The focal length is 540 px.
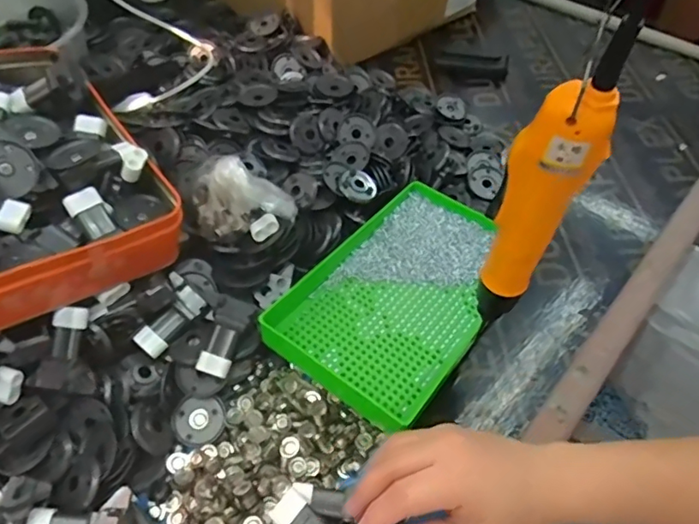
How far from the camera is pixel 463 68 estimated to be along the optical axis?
78.9 cm

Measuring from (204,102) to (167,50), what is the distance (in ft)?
0.516

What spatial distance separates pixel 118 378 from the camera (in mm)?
428

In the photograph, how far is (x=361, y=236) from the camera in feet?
1.760

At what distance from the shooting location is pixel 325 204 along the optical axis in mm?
544

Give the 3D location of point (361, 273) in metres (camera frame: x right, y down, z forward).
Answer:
(0.011, 0.011, 0.515)

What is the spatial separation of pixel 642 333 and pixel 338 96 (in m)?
0.533

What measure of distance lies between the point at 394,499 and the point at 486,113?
0.543 metres

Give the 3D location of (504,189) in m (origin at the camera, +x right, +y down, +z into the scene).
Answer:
(0.092, -0.043, 0.323)

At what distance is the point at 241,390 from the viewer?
460 mm

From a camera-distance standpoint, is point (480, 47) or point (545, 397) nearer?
point (545, 397)

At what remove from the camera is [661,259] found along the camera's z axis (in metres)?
0.543

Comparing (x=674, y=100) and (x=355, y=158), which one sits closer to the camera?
(x=355, y=158)

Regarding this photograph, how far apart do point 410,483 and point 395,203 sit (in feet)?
1.008

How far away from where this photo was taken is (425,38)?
2.728 ft

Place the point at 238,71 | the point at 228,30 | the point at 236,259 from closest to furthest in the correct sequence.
the point at 236,259 → the point at 238,71 → the point at 228,30

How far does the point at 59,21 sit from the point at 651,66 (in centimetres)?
87.0

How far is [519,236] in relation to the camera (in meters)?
0.342

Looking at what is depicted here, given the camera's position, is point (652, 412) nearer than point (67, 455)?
No

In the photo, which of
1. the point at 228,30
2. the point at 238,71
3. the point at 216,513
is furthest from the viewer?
the point at 228,30

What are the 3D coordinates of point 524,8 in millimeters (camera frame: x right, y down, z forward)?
(303, -438, 938)

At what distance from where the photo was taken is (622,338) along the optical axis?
1.644ft

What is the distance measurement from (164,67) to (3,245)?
38.4cm
